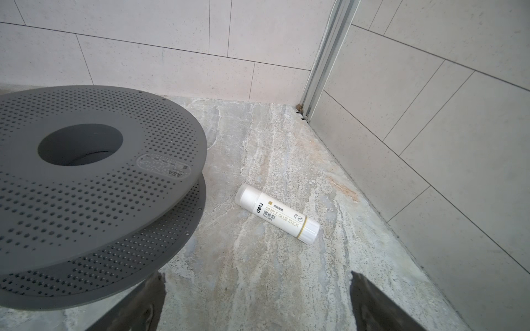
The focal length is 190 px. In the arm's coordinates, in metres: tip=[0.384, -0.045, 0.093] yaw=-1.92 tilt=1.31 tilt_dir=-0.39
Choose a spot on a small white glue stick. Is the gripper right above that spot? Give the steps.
Small white glue stick: pixel (276, 213)
Spot straight below the gripper: (235, 326)
Error right in the picture ~ 0.035 m
Error up in the picture ~ 0.090 m
Picture right, in the arm's axes = (cos(yaw), sin(yaw)) = (cos(-1.92), sin(-1.92)) = (-0.342, -0.940)
Picture up, in the arm's axes = (-sin(yaw), cos(yaw)) = (0.940, -0.342)
Move = error right * picture right + error up * picture up = 0.035 * (-0.342, -0.940) + 0.090 * (0.940, -0.342) = (0.073, -0.064) m
New position = tip + move = (0.384, -0.045) + (0.073, -0.064) = (0.457, -0.109) m
Distance to move = sqrt(0.073**2 + (-0.064)**2) = 0.097 m
Lined up (within 0.02 m)? 0.097 >= 0.02, so no
